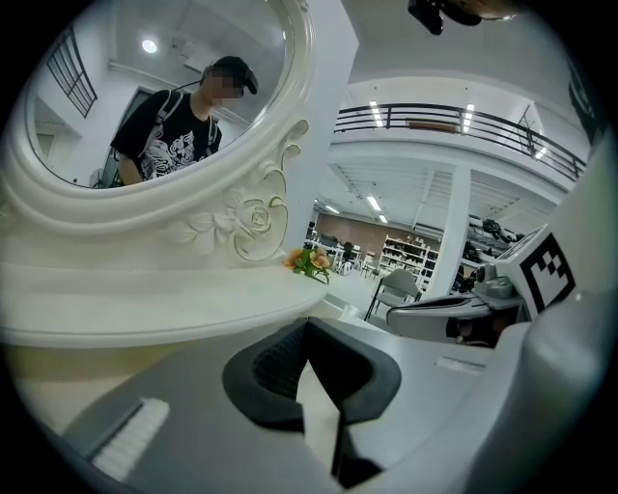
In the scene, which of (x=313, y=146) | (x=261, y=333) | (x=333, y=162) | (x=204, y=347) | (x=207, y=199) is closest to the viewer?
(x=204, y=347)

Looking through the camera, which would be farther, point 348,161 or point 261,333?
point 348,161

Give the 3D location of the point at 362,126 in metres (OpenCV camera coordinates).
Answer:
(0.987, -2.222, 2.148)

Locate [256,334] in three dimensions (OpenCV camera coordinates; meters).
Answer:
(-0.056, 0.094, 0.138)

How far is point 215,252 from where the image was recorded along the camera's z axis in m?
0.204

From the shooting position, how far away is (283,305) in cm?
17.3

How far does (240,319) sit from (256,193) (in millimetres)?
195

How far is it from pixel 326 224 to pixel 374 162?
2.573m

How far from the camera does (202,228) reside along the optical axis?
17.9cm

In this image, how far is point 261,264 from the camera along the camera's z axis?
11.01 inches

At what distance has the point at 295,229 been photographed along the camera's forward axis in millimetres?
392

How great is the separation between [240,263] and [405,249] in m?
4.678

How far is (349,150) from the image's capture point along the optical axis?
2138 mm

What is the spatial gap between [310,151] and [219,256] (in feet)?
1.071

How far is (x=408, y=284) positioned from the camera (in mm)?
1498

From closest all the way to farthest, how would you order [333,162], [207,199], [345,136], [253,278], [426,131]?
1. [207,199]
2. [253,278]
3. [426,131]
4. [345,136]
5. [333,162]

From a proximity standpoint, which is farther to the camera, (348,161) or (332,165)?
(332,165)

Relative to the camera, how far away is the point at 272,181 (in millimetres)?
245

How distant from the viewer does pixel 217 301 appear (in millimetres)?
140

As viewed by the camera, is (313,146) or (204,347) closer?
(204,347)

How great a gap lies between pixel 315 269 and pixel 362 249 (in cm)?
420.0

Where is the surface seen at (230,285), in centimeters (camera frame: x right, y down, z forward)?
(-10.9, 5.3, 18.4)

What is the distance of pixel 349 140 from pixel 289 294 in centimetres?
271.9
